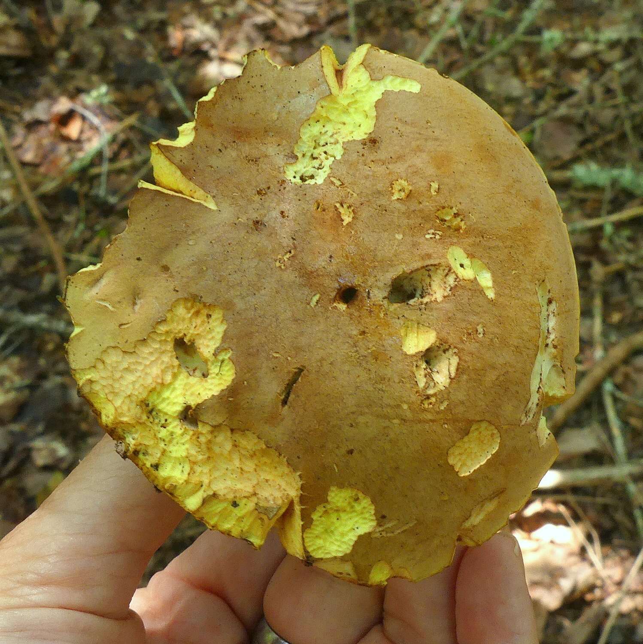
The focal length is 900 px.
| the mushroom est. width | 0.110 metres |
